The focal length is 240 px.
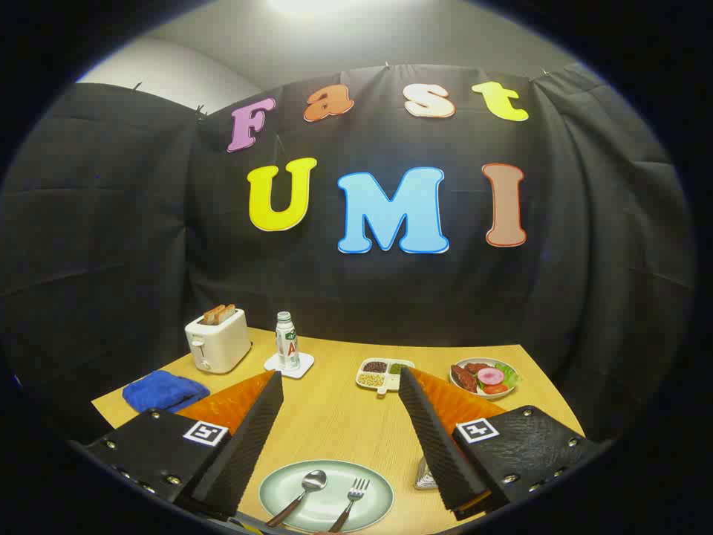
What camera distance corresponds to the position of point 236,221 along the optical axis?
780mm

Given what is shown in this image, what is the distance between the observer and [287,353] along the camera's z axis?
54.8 centimetres

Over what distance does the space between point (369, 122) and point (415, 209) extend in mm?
359

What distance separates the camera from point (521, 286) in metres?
0.593

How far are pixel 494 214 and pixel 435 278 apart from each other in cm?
27.6

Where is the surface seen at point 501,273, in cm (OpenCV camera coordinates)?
(42.4, 1.9, 60.4)

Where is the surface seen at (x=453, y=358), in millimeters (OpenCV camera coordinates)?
(291, 307, 621)

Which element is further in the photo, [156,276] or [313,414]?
[156,276]

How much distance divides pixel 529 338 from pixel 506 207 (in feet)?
1.591

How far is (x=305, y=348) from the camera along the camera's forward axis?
0.711 meters

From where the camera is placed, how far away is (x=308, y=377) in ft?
1.799

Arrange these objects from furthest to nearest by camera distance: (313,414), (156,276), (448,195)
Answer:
1. (156,276)
2. (448,195)
3. (313,414)

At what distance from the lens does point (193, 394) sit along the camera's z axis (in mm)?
331

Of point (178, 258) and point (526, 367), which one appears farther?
point (178, 258)

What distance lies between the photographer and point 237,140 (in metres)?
0.733

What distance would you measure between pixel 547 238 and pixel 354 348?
73.3cm

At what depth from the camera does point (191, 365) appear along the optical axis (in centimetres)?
51.4
